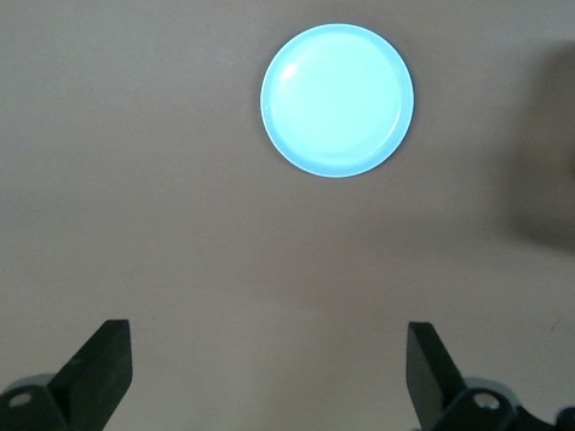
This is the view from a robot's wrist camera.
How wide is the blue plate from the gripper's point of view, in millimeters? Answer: ~185 mm
